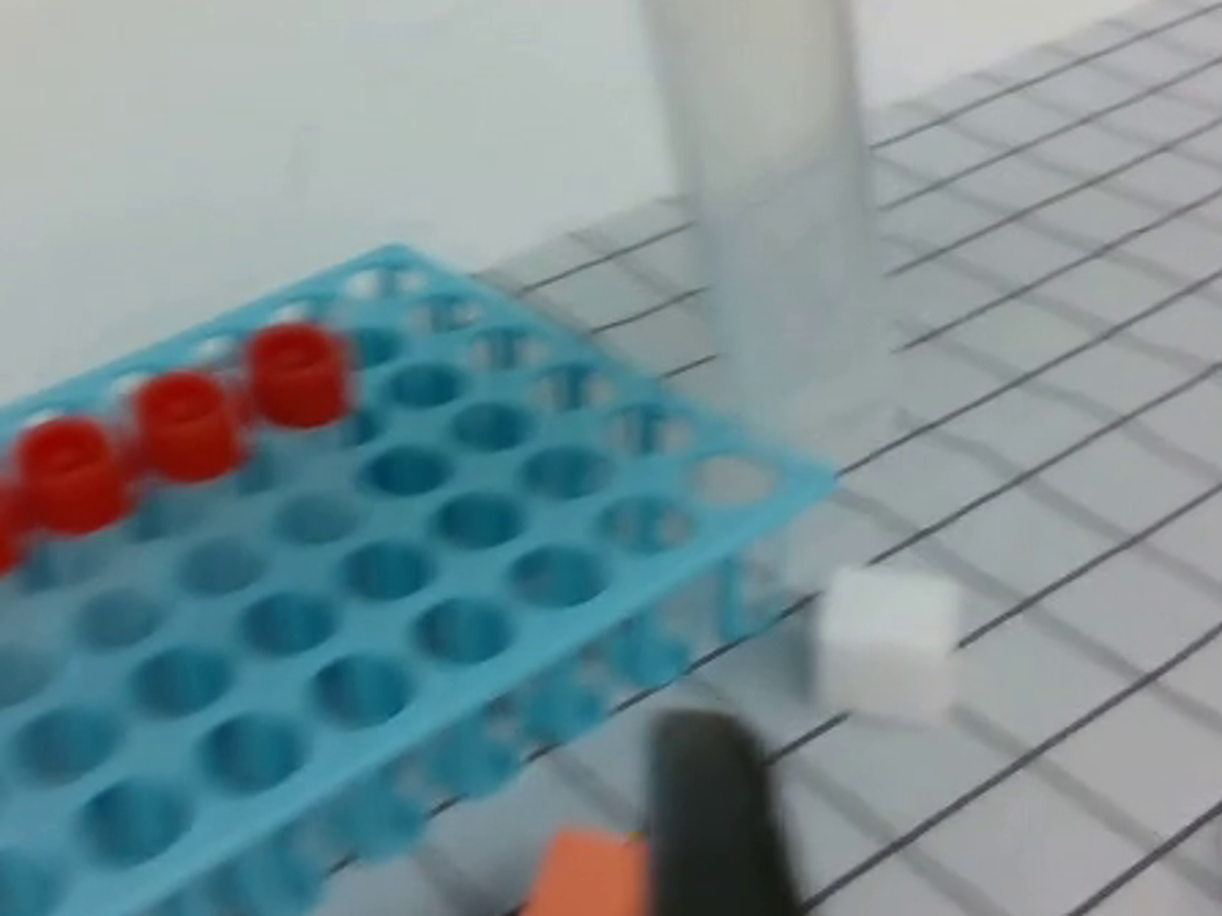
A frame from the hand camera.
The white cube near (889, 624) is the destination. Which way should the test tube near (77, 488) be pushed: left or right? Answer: right
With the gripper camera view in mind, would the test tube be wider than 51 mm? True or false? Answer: False
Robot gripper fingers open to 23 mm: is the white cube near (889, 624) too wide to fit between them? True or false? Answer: True
